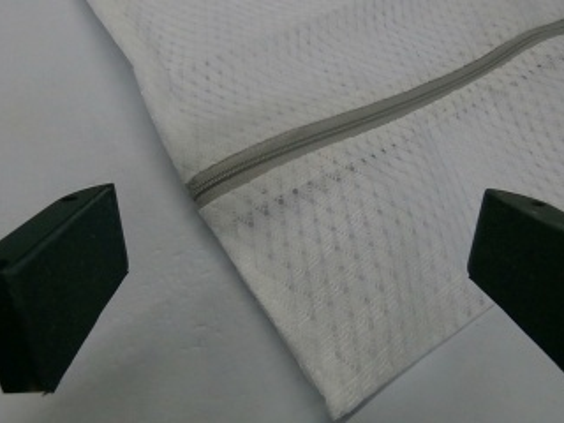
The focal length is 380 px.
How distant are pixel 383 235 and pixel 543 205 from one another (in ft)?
0.208

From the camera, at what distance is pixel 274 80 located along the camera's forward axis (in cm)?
17.9

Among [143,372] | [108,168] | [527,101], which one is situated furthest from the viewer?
[527,101]

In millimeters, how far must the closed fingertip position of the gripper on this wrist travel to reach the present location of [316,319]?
33

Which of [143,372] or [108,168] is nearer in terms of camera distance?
[143,372]

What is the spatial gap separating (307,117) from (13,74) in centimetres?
13.3

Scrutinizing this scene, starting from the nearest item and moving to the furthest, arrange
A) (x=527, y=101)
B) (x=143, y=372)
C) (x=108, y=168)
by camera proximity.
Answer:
1. (x=143, y=372)
2. (x=108, y=168)
3. (x=527, y=101)

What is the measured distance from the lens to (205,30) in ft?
0.628

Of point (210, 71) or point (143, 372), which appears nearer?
point (143, 372)

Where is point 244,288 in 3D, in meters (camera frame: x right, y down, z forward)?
(-0.013, 0.026, 0.131)

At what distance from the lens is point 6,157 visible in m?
0.145

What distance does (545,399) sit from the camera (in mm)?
124

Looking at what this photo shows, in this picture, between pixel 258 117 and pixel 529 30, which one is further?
pixel 529 30

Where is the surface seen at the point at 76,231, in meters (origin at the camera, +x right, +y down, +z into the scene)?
(-0.041, 0.004, 0.075)

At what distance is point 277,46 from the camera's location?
0.624ft

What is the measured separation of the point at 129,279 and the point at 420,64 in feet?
0.551

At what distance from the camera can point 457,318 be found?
0.438 ft

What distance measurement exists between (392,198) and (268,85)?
0.077 metres

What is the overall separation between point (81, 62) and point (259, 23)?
90mm

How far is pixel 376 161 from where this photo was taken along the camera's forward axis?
16.1 cm

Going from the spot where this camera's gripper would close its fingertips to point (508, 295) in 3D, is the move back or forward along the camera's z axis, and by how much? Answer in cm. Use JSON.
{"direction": "back", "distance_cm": 2.7}

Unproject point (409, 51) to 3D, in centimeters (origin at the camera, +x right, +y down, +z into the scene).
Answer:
(6.5, -8.2, 19.6)

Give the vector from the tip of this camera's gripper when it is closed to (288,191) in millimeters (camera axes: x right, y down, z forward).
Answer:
(-5, -14, 37)

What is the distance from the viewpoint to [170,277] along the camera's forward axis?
130 mm

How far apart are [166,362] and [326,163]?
0.313ft

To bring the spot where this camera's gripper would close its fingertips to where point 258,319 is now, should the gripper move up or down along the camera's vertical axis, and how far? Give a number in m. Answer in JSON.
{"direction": "down", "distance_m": 0.029}

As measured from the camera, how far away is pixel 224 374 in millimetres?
117
